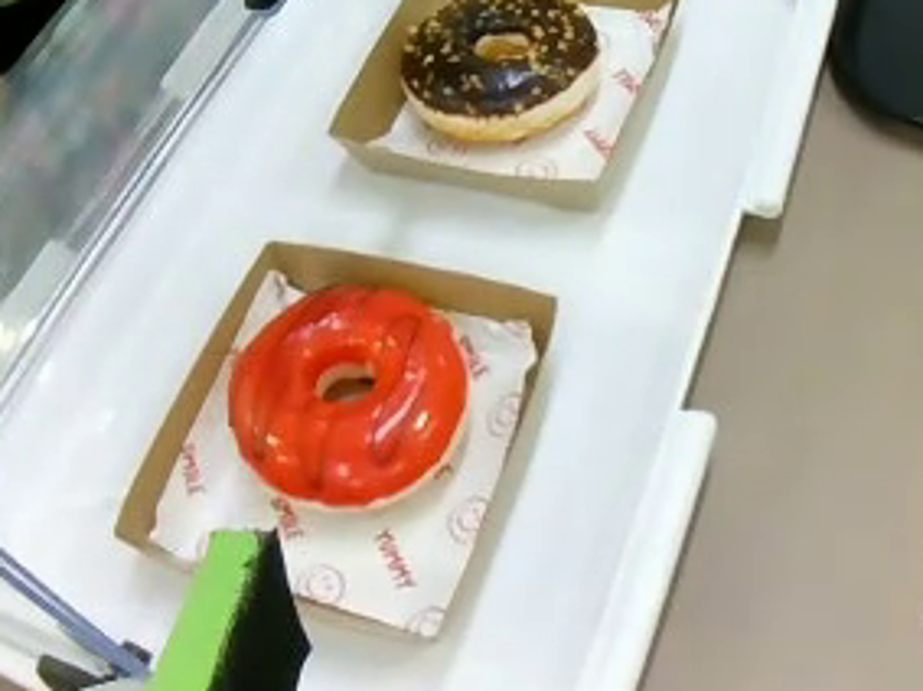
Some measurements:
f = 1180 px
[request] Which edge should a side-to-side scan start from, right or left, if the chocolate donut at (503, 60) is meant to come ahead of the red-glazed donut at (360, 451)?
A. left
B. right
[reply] B
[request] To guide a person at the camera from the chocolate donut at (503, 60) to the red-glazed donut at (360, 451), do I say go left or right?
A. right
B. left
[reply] B
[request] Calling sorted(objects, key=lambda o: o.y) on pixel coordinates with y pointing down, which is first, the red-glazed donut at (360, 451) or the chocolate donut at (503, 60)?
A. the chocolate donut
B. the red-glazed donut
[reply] A
